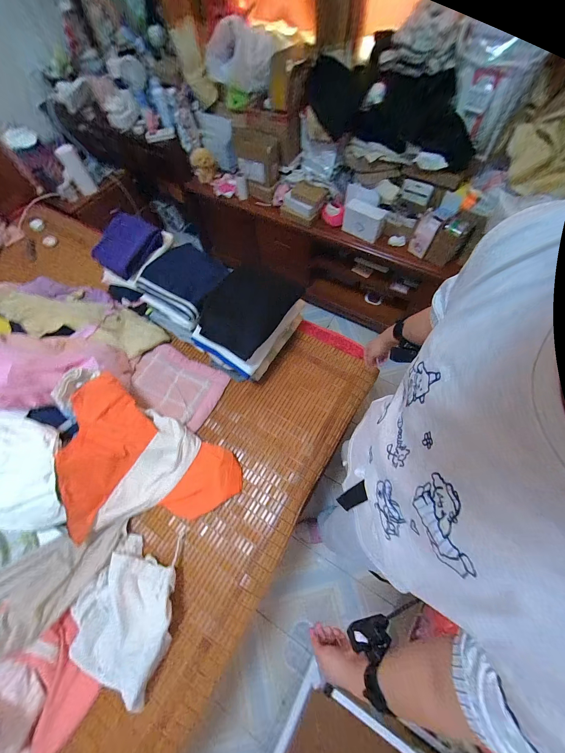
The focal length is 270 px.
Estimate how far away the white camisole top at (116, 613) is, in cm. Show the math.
Edges: (131, 533), (131, 713)
Real size ≈ 45.5 cm
Apparent size = 713 − 533 = 180 px
Distance from the camera = focal length × real size ÷ apparent size = 270 × 45.5 ÷ 180 = 68.2 cm
